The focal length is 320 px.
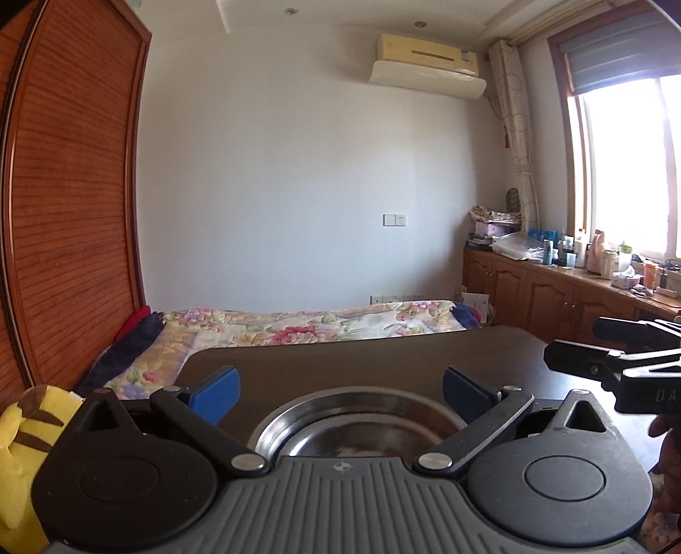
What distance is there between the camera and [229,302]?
2198mm

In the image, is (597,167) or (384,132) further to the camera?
(384,132)

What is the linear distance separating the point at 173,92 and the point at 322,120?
1176mm

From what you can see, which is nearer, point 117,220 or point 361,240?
point 117,220

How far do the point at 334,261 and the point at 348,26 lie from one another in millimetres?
1904

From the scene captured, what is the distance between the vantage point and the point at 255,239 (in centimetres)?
212.3

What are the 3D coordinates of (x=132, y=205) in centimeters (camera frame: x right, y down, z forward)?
(-88.3, -37.8, 106.5)

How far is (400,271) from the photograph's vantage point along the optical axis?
2.347 metres

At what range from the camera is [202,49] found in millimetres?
1676

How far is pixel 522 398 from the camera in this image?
8.5 centimetres

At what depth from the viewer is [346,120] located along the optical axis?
2011mm

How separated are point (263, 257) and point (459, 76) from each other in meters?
1.956

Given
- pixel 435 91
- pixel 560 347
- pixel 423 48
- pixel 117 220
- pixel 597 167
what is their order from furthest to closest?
pixel 435 91 > pixel 423 48 > pixel 597 167 > pixel 117 220 > pixel 560 347

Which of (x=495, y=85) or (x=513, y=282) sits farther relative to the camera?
(x=495, y=85)

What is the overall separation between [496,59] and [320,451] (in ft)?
9.062

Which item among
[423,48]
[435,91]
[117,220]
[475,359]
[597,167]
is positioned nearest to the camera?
[475,359]

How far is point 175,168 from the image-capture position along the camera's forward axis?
6.209 feet

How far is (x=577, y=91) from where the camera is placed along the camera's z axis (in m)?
1.325

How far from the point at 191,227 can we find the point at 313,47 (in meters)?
1.622

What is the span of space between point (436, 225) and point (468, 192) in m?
0.398

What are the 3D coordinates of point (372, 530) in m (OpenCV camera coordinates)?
(0.005, 0.039, 0.043)

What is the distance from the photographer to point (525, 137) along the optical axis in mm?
1816

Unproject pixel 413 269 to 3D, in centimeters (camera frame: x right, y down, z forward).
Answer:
(51.7, -20.8, 236.0)
